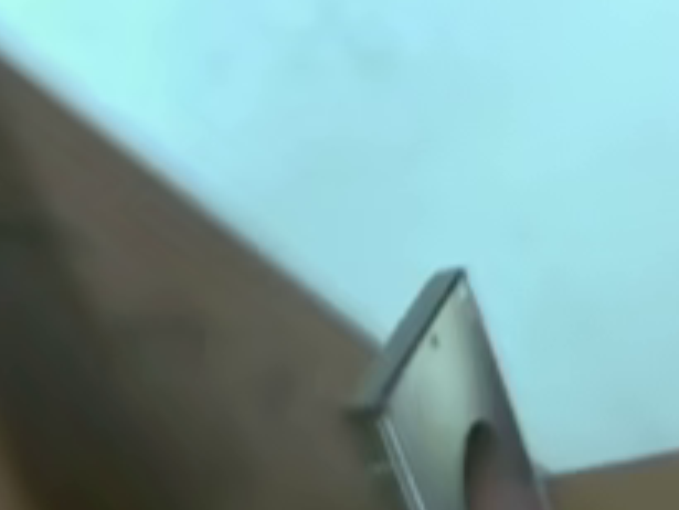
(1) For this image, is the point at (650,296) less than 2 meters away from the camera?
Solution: Yes
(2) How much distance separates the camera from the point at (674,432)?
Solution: 0.992 meters
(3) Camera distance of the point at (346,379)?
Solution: 0.753 meters
